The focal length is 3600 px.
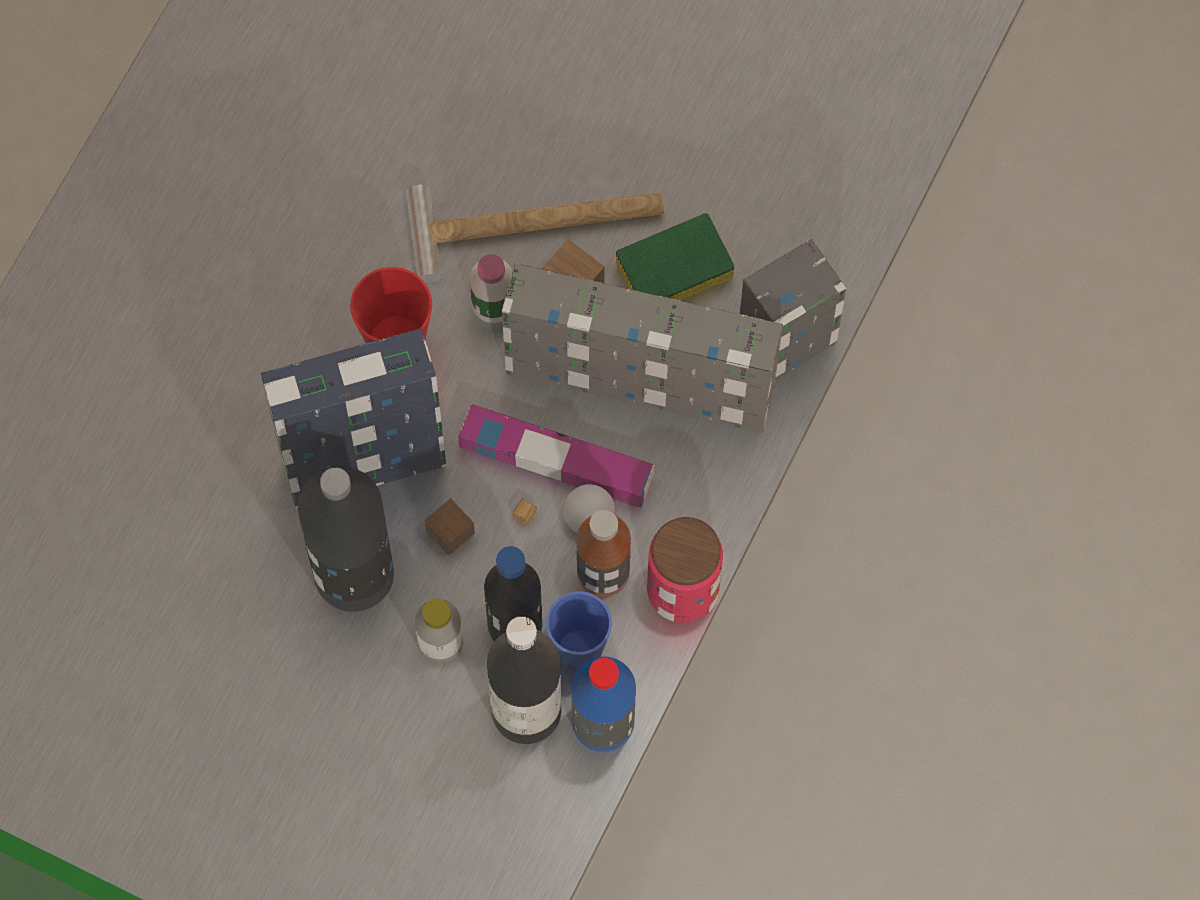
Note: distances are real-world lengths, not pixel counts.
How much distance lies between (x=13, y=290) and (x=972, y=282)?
1368 millimetres

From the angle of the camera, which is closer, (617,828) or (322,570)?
(322,570)

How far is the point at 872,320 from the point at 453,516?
3.335 ft

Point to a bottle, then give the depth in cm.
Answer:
(603, 554), 381.7 cm

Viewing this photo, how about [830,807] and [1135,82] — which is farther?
[1135,82]

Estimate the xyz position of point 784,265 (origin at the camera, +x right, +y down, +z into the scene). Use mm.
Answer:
(200, -200, 3892)

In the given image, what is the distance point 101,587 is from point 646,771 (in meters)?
0.90

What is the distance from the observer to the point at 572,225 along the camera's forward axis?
13.372ft

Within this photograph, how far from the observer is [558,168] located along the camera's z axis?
13.485 feet

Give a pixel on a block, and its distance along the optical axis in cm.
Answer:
(524, 512), 395.2 cm

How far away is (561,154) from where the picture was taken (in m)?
4.12

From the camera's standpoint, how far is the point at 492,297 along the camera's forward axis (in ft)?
13.04

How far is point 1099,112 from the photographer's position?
4869mm

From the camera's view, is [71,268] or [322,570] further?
[71,268]

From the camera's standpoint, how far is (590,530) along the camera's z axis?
379.5cm

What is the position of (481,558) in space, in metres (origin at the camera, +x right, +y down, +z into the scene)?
(-0.130, 0.119, 3.954)

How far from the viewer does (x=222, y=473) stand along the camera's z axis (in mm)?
3986

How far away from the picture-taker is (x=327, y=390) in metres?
3.72

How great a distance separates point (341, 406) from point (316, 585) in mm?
282
